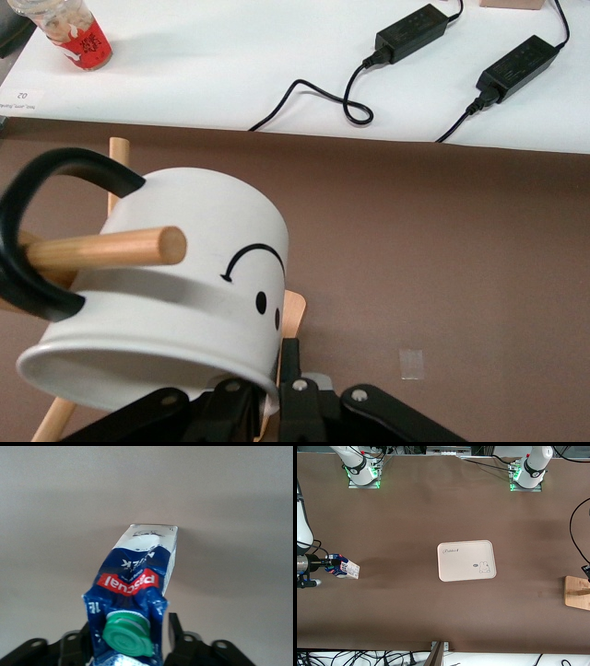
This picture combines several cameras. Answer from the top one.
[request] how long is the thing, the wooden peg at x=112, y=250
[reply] Approximately 4.9 centimeters.
